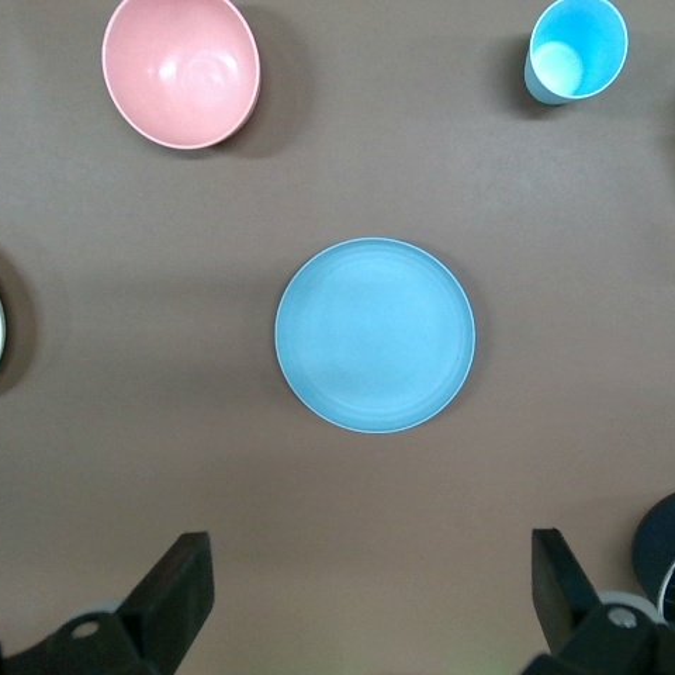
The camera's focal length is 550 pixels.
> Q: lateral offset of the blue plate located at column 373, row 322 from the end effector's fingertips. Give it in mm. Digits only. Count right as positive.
-23
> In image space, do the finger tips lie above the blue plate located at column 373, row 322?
no
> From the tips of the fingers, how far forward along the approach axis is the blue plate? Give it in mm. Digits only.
408
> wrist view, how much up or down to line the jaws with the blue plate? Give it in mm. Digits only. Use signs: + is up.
+30
